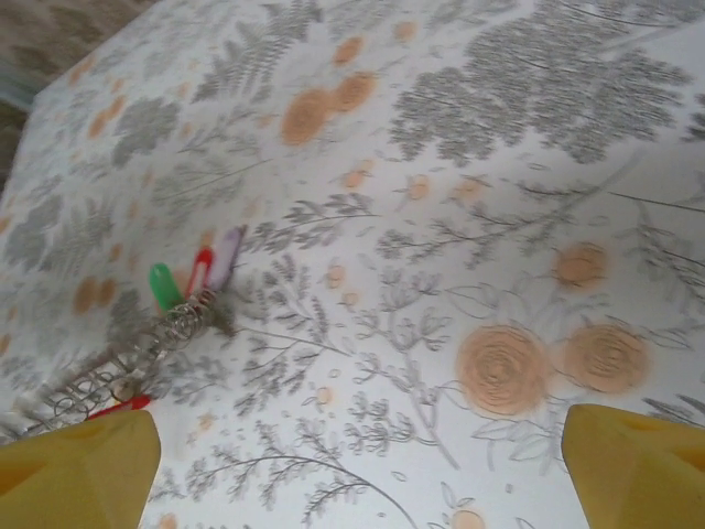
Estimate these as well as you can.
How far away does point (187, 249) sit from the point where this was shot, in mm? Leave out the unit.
347
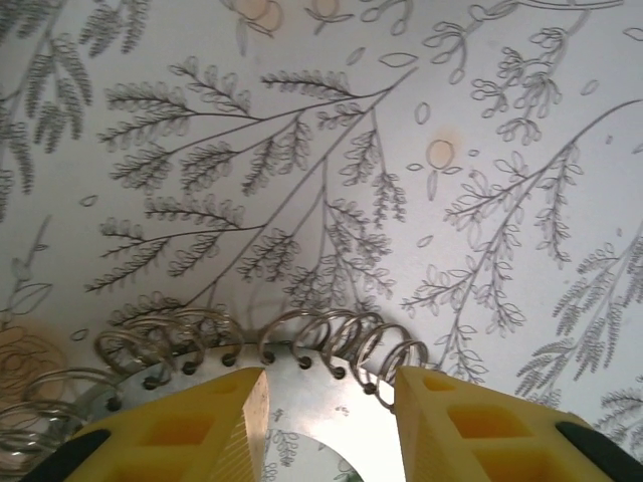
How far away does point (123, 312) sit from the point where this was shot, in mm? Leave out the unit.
110
